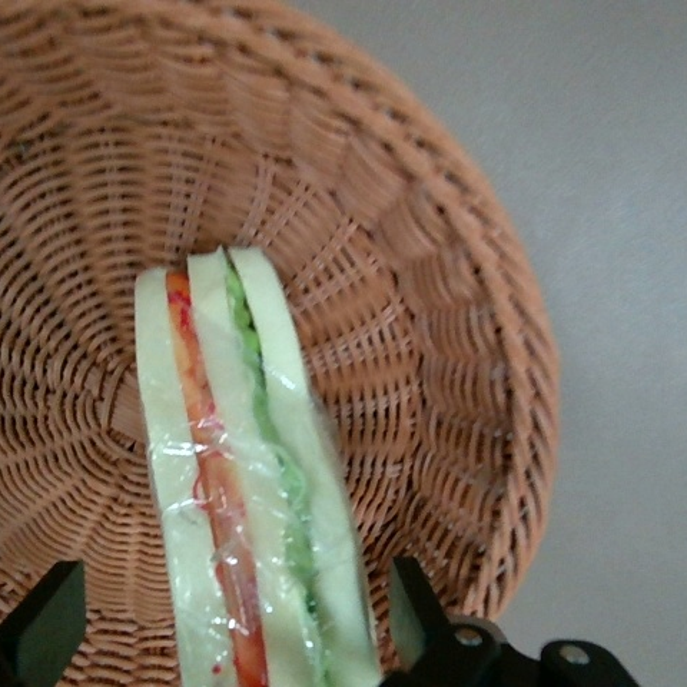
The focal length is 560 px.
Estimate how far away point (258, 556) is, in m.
0.138
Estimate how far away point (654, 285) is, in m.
0.213
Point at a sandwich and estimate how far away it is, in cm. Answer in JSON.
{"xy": [272, 608], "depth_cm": 13.2}
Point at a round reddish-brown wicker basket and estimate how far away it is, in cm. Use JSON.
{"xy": [52, 149], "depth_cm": 20.1}
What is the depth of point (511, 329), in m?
0.164
